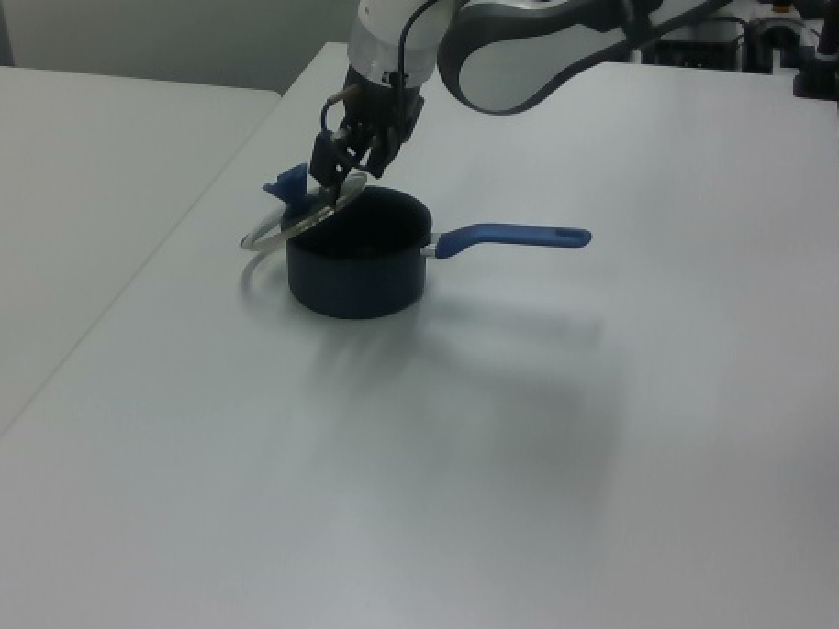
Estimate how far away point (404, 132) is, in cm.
120.7
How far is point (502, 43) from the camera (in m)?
0.91
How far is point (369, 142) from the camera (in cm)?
114.2
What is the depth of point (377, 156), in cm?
122.9
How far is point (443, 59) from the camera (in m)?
0.95
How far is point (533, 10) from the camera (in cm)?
91.0
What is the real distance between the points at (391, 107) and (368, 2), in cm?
10.9
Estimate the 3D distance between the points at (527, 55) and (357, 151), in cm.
27.0
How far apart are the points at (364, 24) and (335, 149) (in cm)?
13.0
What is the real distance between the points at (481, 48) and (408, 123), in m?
0.28
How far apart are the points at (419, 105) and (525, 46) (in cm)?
27.6
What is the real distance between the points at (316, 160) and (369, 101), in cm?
8.8
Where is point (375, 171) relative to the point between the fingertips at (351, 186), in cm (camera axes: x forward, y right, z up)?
1.1, 2.7, 1.8
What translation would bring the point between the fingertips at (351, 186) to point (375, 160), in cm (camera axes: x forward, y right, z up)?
0.2, 2.6, 2.9
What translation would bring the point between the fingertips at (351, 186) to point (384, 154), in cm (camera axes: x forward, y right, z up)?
-1.3, 3.5, 3.2
